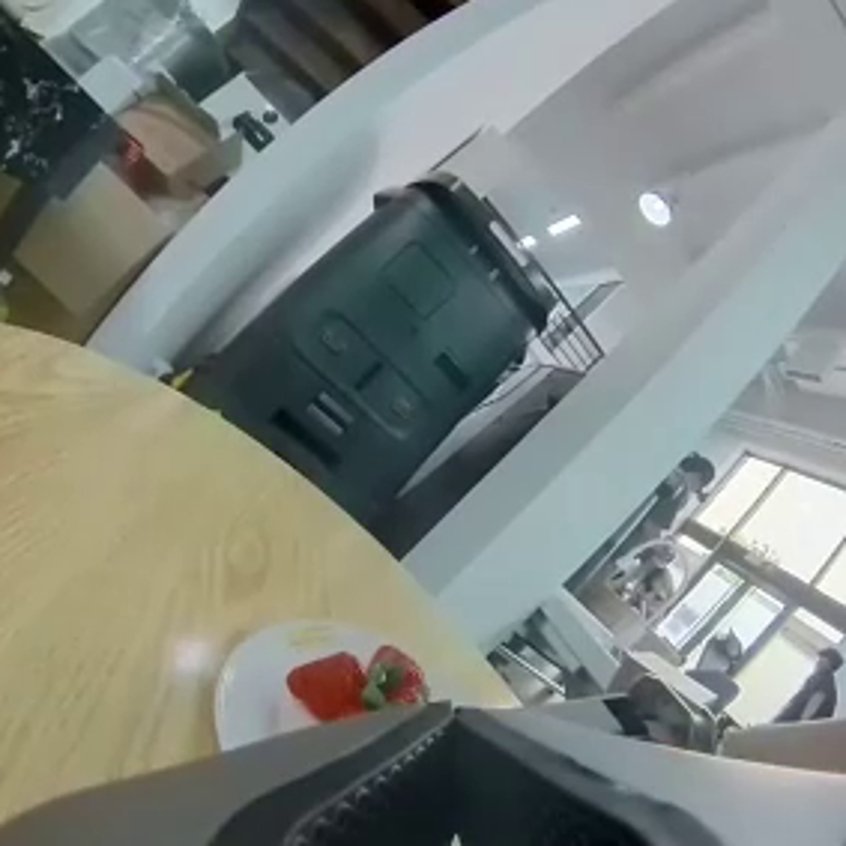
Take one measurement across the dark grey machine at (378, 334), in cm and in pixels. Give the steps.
Actual span ≈ 52.1 cm
Endpoints: (305, 273), (469, 412)
Apparent span = √((469 - 305)² + (412 - 273)²) = 215 px
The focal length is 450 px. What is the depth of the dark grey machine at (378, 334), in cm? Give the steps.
Depth = focal length × actual span / apparent span = 450 × 52.1 / 215 = 109.0 cm
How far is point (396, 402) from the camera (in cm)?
106.0
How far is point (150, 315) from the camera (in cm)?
75.0
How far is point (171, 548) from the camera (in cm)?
20.0
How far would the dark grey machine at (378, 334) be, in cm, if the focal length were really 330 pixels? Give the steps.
Depth = focal length × actual span / apparent span = 330 × 52.1 / 215 = 80.0 cm
